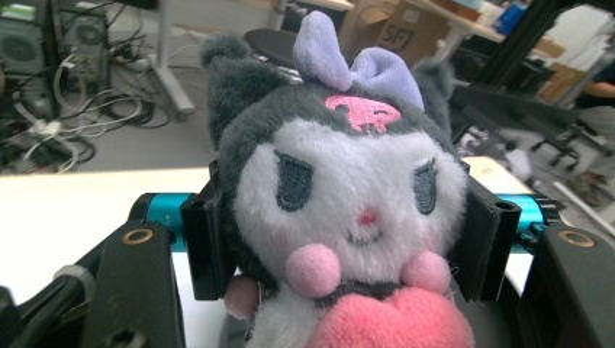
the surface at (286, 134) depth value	3 in.
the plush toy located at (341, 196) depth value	3 in.
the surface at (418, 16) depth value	86 in.
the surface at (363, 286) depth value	3 in.
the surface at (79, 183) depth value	11 in.
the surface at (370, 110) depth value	3 in.
